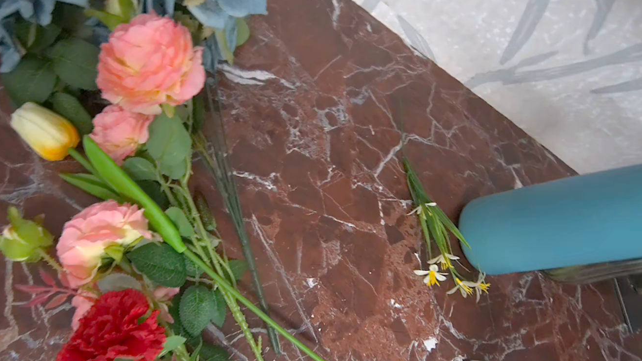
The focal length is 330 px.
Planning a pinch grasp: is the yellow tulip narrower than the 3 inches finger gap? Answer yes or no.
yes

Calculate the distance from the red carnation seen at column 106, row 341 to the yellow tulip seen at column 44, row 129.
It's about 6.5 inches.

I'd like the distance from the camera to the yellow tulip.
9.9 inches, roughly.

